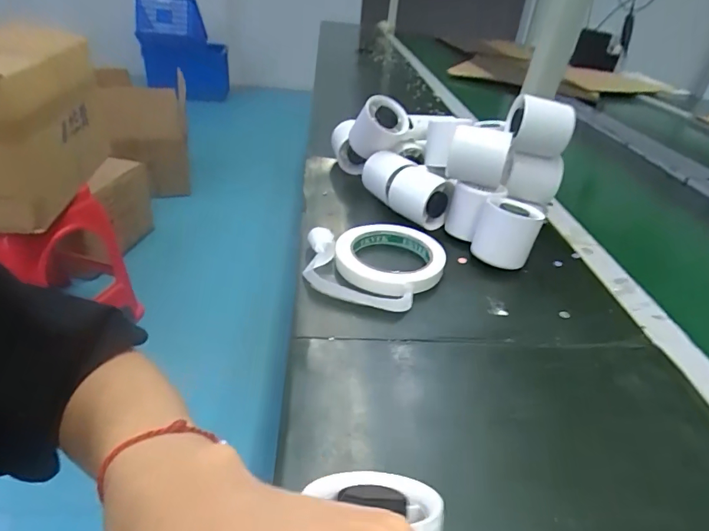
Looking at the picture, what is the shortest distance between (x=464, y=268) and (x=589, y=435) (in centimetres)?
20.1

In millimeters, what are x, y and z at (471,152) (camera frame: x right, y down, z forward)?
(117, -113, 451)

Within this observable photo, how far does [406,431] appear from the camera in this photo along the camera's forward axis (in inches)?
11.32

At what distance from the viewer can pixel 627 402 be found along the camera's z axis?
0.316 m

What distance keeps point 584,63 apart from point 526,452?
1784 mm

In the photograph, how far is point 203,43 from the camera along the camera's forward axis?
100.28 inches

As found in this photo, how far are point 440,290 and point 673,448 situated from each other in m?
0.206

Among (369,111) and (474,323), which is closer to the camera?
(474,323)

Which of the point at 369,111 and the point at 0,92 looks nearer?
the point at 369,111

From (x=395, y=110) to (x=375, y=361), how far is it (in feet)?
1.095

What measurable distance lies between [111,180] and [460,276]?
133.0cm

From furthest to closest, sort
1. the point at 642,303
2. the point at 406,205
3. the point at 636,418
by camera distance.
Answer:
the point at 406,205 > the point at 642,303 > the point at 636,418

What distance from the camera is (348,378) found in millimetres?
324

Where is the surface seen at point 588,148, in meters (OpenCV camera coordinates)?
(0.516, -0.258, 0.985)

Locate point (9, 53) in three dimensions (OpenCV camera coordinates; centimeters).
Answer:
(-70.7, -43.6, 98.3)

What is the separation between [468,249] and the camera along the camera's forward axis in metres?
0.481

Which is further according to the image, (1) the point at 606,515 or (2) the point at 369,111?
(2) the point at 369,111

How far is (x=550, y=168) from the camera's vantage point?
497 millimetres

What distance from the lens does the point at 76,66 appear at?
43.10 inches

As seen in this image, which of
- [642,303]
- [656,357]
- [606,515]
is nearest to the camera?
[606,515]

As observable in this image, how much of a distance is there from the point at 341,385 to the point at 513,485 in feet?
0.407

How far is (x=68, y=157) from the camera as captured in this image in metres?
1.029

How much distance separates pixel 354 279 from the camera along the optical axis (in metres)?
0.408
